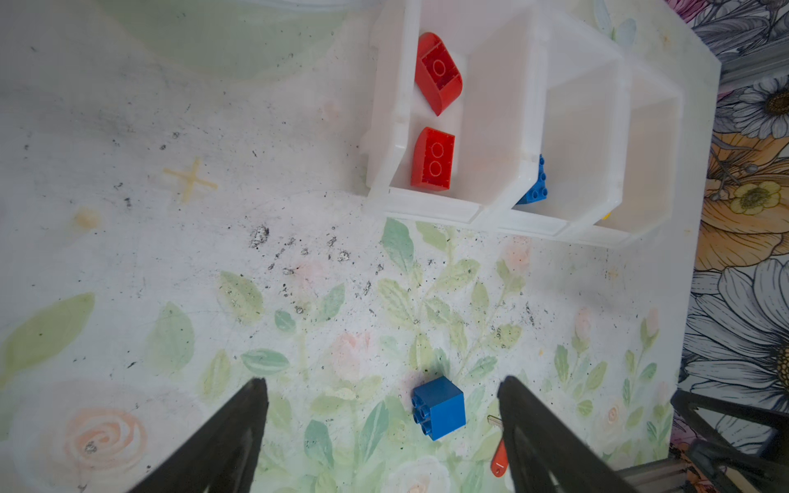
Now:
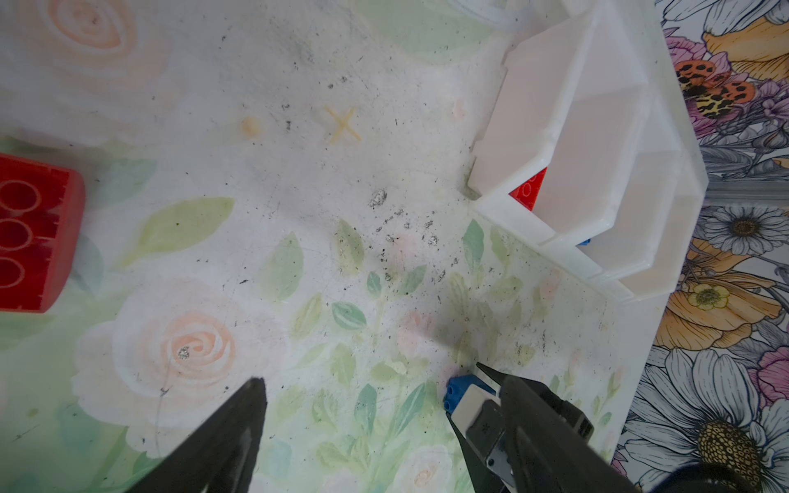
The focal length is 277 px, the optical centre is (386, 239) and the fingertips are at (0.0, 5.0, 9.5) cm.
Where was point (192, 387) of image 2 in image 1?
[111, 476]
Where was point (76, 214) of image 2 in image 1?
out of view
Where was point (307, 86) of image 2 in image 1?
[136, 156]
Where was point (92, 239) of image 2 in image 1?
out of view
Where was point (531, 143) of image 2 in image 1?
[387, 130]
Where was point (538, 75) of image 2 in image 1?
[390, 48]
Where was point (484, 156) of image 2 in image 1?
[370, 151]
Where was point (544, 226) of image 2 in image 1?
[462, 203]
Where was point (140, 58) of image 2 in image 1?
out of view
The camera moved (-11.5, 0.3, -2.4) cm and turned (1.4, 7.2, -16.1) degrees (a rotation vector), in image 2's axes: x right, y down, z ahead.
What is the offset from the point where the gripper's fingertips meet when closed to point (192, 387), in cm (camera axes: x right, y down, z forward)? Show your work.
Match in image 1: (111, 476)
Lens distortion: small
With the camera's turn undone = (111, 476) rotated by (-1.4, -7.2, 16.1) degrees = (-47, 422)
Disparity in x = -47 - 192 = -239 px
Pixels from centre = -47 - 386 = -433 px
Depth = (focal length * move right - pixels from centre * move ahead) / disparity = (277 * (-11.5) - (-433) * (-2.4)) / (-239) = (-3185.5 - 1039.2) / (-239) = -4224.7 / (-239) = 17.7 cm
Right of the camera ~ -12.3 cm
Down from the camera ~ 8.9 cm
Offset = (right, down, depth) - fingertips = (-12.3, 8.9, 17.7) - (0.0, 5.0, 9.5) = (-12.3, 3.9, 8.2) cm
Is that point where the fingertips would close? no
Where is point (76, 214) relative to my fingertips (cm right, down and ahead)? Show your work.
Match in image 1: out of view, so can't triangulate
Depth by eye ~ 13.5 cm
Right of the camera = (x - centre x) * depth / focal length = (76 - 386) * 13.5 / 277 = -15.1 cm
Down from the camera = (y - centre y) * depth / focal length = (214 - 239) * 13.5 / 277 = -1.2 cm
Offset = (right, down, depth) - fingertips = (-15.1, -1.2, 13.5) - (0.0, 5.0, 9.5) = (-15.1, -6.2, 4.0) cm
Is that point where the fingertips would close? no
